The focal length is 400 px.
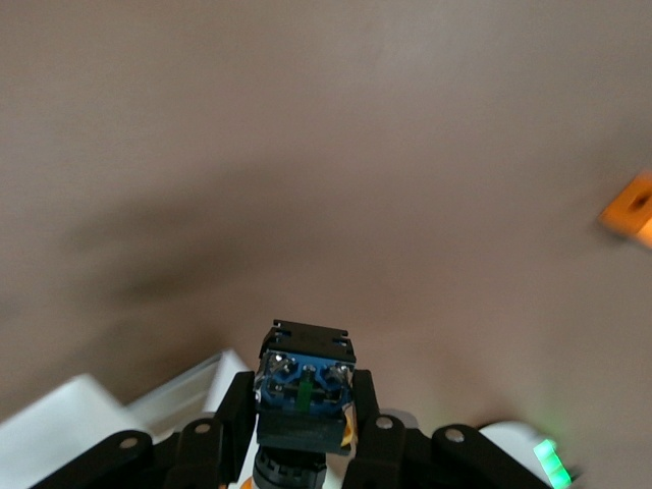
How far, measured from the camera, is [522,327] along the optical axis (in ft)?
2.030

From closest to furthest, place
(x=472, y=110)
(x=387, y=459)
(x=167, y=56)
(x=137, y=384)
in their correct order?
(x=387, y=459) → (x=167, y=56) → (x=472, y=110) → (x=137, y=384)

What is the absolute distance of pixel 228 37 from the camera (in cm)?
46.3

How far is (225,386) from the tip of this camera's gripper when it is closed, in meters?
0.409

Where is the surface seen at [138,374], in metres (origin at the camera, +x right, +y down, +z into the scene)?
(-0.306, 0.206, 0.628)

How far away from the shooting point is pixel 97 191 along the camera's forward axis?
0.523 meters

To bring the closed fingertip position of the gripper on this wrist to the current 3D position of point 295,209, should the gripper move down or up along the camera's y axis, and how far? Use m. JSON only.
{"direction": "up", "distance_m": 0.110}

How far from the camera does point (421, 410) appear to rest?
671mm

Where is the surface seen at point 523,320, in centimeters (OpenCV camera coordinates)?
(30.5, 11.6, 61.4)

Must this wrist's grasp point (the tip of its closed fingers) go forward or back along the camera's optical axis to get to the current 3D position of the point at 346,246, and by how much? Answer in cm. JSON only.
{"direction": "forward", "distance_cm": 39.7}

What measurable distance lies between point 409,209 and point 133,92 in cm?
38.2

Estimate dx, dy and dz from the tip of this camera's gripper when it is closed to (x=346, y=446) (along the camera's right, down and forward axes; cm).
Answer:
(1.7, 1.0, -2.8)

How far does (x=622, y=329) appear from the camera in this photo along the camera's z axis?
0.624m

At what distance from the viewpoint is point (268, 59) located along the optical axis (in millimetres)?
473

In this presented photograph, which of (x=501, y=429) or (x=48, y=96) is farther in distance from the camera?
(x=501, y=429)

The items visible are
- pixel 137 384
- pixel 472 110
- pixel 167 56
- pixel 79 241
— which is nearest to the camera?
pixel 167 56

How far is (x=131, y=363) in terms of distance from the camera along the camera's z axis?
2.033 ft

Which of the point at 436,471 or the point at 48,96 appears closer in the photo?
the point at 436,471

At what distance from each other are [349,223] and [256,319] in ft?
0.671

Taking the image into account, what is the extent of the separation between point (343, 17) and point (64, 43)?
1.083 ft

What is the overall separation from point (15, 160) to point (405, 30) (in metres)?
0.519

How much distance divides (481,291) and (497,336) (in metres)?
0.089

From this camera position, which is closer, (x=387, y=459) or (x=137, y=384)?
(x=387, y=459)

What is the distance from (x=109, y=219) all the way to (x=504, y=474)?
568 millimetres

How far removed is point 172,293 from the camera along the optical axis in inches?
22.79

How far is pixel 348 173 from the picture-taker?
0.525m

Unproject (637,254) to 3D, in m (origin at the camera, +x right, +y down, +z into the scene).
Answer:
(0.457, 0.012, 0.578)
